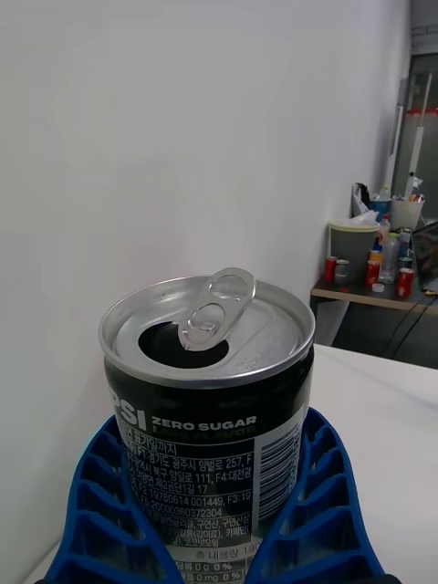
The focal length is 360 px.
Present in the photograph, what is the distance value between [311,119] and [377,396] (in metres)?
0.853

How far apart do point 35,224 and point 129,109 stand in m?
0.185

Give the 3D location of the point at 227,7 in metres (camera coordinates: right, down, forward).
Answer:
(0.016, -0.459, 0.570)

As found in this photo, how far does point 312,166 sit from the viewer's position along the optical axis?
119.6 centimetres

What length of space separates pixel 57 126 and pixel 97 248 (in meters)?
0.131

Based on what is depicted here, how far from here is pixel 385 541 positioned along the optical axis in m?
0.416

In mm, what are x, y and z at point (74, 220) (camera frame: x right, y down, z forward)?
(-150, -78, 376)

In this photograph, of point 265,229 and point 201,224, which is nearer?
point 201,224

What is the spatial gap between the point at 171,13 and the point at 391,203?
2194 millimetres

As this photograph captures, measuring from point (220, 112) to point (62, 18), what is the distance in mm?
320

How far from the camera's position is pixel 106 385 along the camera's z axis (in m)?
0.462

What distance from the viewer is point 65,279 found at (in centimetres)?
37.8

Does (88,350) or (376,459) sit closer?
(88,350)

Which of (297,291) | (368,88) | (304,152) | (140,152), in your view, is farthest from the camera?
(368,88)

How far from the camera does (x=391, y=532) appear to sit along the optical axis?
0.424m

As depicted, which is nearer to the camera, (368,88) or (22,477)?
(22,477)

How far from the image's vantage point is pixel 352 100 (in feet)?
5.436

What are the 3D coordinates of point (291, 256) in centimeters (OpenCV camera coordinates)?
(23.6, -11.9, 114.5)

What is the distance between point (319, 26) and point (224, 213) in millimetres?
760

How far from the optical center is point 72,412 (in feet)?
1.370

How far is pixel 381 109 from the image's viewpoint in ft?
9.122

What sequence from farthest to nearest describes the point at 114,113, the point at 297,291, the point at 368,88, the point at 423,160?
the point at 423,160 > the point at 368,88 > the point at 297,291 > the point at 114,113

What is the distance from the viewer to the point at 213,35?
21.48 inches
